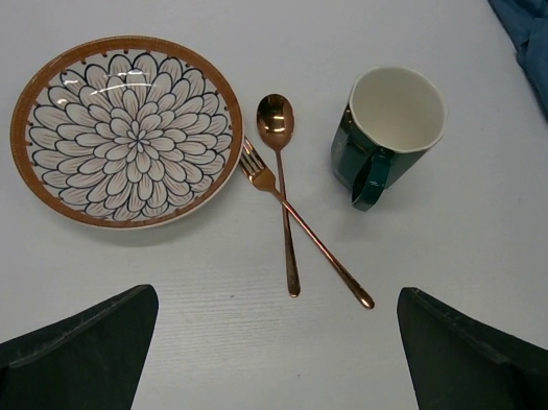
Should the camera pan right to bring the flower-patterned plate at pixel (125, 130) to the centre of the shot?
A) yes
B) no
B

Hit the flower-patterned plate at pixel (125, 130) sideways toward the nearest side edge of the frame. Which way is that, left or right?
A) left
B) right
A

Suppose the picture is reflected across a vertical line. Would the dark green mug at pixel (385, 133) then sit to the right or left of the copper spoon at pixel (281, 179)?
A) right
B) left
B

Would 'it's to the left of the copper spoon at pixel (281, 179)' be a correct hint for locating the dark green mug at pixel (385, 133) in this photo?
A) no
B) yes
A

